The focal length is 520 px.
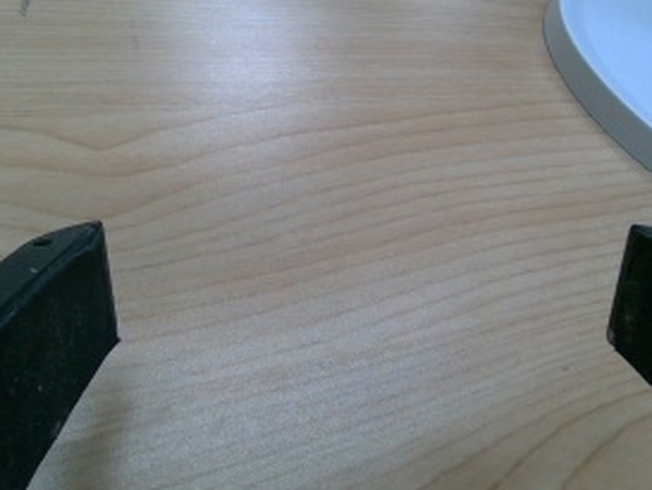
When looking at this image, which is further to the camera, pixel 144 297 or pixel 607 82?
pixel 607 82

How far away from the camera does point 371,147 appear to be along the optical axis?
6.56 inches

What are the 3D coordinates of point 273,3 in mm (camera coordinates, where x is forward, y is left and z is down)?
(205, 21, -97)

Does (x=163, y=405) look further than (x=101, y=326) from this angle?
Yes

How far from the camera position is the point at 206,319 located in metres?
0.12

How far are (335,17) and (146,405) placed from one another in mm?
167

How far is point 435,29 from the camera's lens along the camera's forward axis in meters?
0.22

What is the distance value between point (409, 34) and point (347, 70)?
0.140ft

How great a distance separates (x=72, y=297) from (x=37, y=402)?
15mm

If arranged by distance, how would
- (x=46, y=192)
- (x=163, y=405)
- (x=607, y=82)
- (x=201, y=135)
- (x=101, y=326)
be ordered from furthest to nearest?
(x=607, y=82) → (x=201, y=135) → (x=46, y=192) → (x=163, y=405) → (x=101, y=326)

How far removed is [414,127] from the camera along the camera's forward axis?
17.7 centimetres

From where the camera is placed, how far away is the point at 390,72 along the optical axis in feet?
0.64

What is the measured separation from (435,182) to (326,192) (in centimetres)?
3.7

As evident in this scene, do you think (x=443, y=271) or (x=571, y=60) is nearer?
(x=443, y=271)

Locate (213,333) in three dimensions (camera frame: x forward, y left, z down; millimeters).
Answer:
(118, 26, 20)

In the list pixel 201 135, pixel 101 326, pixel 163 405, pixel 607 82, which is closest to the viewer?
pixel 101 326

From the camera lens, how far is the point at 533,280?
148 millimetres

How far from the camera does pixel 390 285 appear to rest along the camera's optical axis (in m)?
0.14

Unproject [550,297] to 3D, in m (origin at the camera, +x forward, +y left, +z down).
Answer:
(0.146, -0.062, 0.015)

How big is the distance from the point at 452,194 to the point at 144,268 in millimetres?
94

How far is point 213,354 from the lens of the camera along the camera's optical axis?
0.12 m

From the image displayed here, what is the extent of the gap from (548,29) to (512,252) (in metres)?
0.14

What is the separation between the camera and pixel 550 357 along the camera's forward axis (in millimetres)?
134
